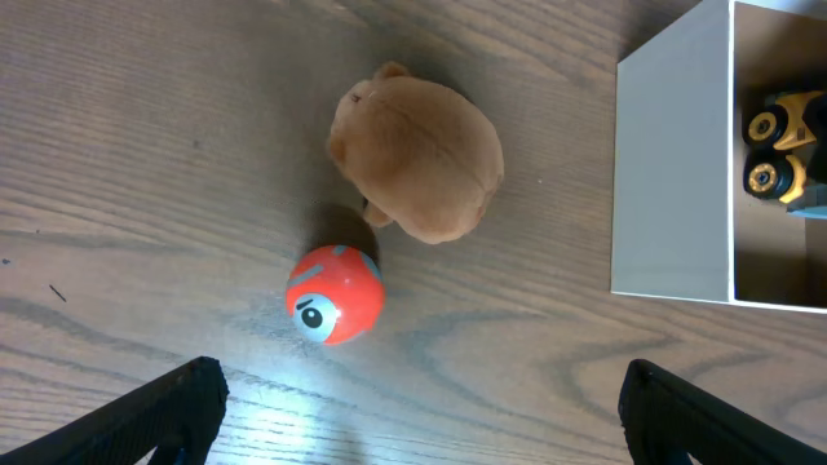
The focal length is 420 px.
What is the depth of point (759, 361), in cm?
34.0
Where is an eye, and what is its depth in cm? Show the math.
Pixel: (314, 315)
Opposite edges: (294, 310), (335, 324)
Apparent size = √((335 - 294)² + (324 - 310)²) = 43 px
Physical size ≈ 2.4 cm
Depth = focal length · physical size / apparent size = 420 · 2.4 / 43 = 23.4 cm
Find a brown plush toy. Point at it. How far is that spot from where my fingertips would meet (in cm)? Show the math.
Where the fingertips would meet: at (412, 381), depth ≈ 9.5 cm
Brown plush toy: at (415, 142), depth ≈ 22.3 cm
Forward = object depth - fingertip depth = 22.3 - 9.5 = 12.8 cm
Right of the fingertips ≈ 0.0 cm
Down from the fingertips ≈ -8.2 cm
Distance = √(forward² + right² + down²) = √(12.8² + 0.0² + (-8.2)²) = 15.2 cm
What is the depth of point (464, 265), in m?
0.303
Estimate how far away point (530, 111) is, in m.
0.322
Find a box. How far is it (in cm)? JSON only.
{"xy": [711, 246], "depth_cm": 23.2}
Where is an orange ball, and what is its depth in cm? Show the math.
Pixel: (334, 299)
Opposite edges: (291, 315), (378, 272)
Apparent size = √((378 - 291)² + (315 - 272)²) = 97 px
Physical size ≈ 5.4 cm
Depth = focal length · physical size / apparent size = 420 · 5.4 / 97 = 23.4 cm
